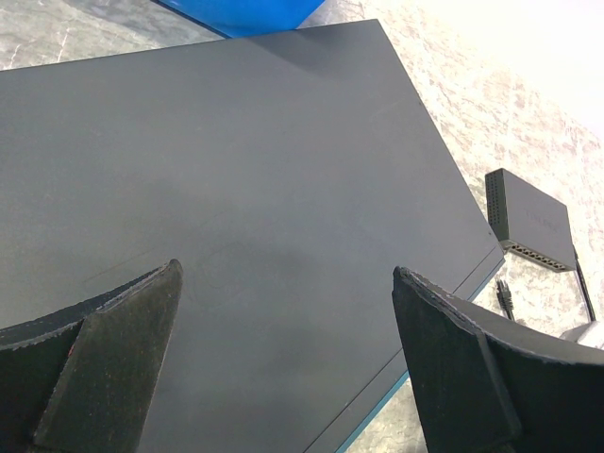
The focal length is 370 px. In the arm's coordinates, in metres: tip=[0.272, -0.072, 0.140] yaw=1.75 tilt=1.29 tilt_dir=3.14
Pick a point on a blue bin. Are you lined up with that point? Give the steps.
Blue bin: pixel (233, 18)
Where the gripper would land if lowered vertically: (213, 301)
Error right in the image ≈ -0.004 m
Error up in the image ≈ 0.232 m
Image right, in the arm's axes = (cos(yaw), sin(yaw)) = (cos(1.75), sin(1.75)) = (-0.178, 0.984)
Image up, in the arm's axes = (-sin(yaw), cos(yaw)) = (-0.984, -0.178)
Move = error right × image right + error up × image up = -0.004 × (-0.178, 0.984) + 0.232 × (-0.984, -0.178) = (-0.228, -0.045) m
Target = tip + move = (0.272, -0.072) + (-0.228, -0.045) = (0.044, -0.117) m
Length of the move = √((-0.228)² + (-0.045)²) = 0.232 m
Lined up (within 0.02 m)? 0.232 ≥ 0.02, so no
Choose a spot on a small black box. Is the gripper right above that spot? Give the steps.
Small black box: pixel (529, 222)
Where the gripper would land if lowered vertically: (213, 301)
Error right in the image ≈ 0.411 m
Error up in the image ≈ 0.140 m
Image right, in the arm's axes = (cos(yaw), sin(yaw)) = (cos(1.75), sin(1.75)) = (-0.178, 0.984)
Image up, in the arm's axes = (-sin(yaw), cos(yaw)) = (-0.984, -0.178)
Move = error right × image right + error up × image up = 0.411 × (-0.178, 0.984) + 0.140 × (-0.984, -0.178) = (-0.211, 0.380) m
Target = tip + move = (0.272, -0.072) + (-0.211, 0.380) = (0.061, 0.308) m
Length of the move = √((-0.211)² + 0.380²) = 0.435 m
Lined up (within 0.02 m)? 0.435 ≥ 0.02, so no
